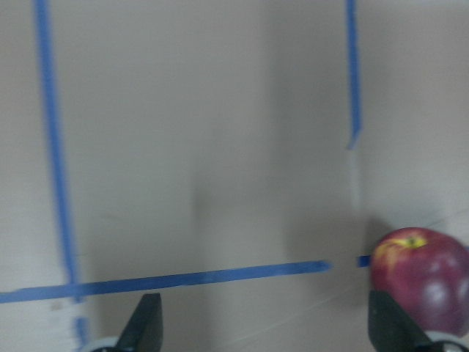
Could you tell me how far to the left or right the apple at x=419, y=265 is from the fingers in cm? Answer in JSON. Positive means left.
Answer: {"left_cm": -13.5}
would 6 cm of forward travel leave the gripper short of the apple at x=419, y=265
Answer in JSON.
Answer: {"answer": true}
